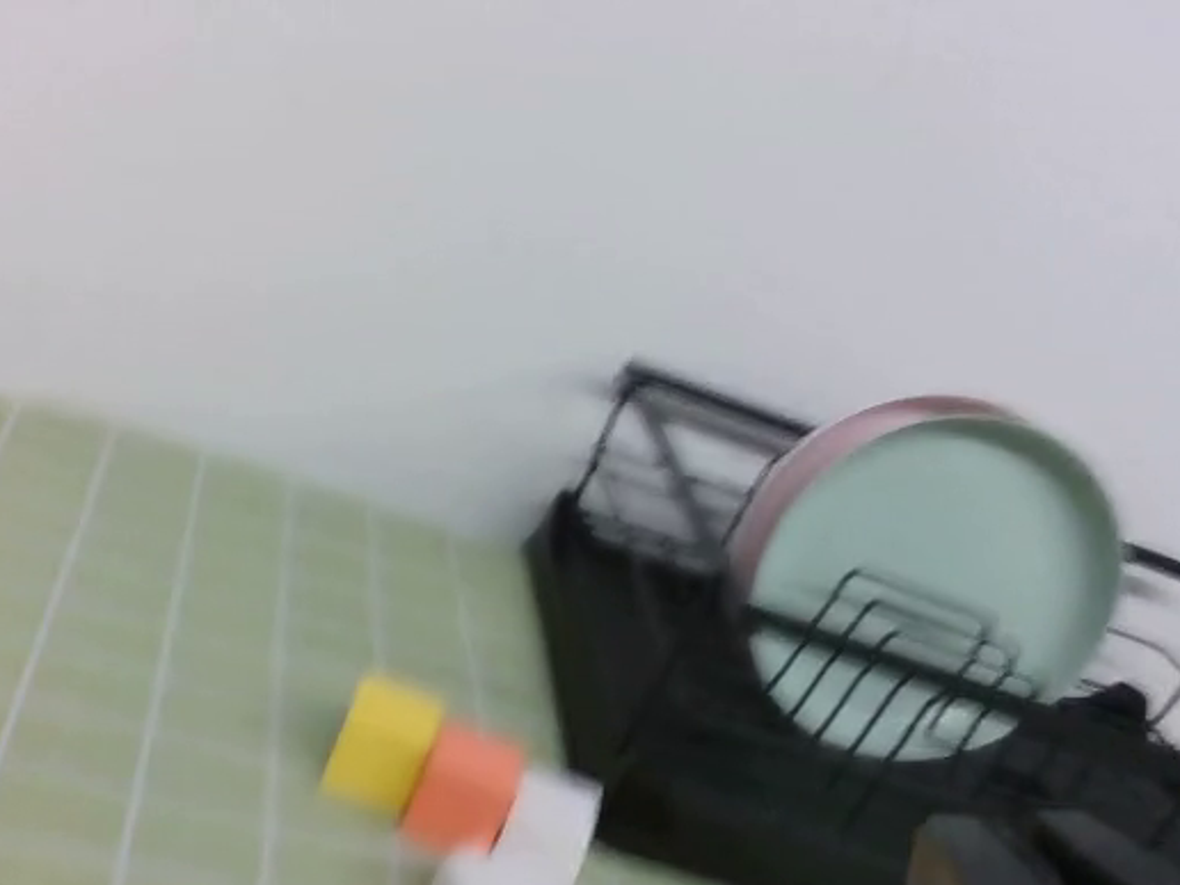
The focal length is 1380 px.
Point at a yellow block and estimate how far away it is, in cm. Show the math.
Location: (392, 721)
Edges: (360, 803), (407, 686)
Size in the image = sqrt((407 - 360)^2 + (803 - 686)^2) = 126 px
Actual size: about 5.0 cm
Distance = focal length * actual size / size in the image = 1380 * 5.0 / 126 = 54.8 cm
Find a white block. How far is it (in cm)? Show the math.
Location: (556, 810)
Edges: (510, 807), (591, 838)
Size in the image = sqrt((591 - 510)^2 + (838 - 807)^2) = 87 px
Actual size: about 3.4 cm
Distance = focal length * actual size / size in the image = 1380 * 3.4 / 87 = 53.9 cm
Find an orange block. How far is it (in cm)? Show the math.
Location: (465, 794)
Edges: (440, 851), (488, 735)
Size in the image = sqrt((488 - 440)^2 + (851 - 735)^2) = 126 px
Actual size: about 4.9 cm
Distance = focal length * actual size / size in the image = 1380 * 4.9 / 126 = 53.7 cm
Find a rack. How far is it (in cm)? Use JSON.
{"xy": [723, 790], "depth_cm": 63.5}
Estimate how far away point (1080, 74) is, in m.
0.735
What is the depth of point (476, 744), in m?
0.543
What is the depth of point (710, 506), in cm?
83.1
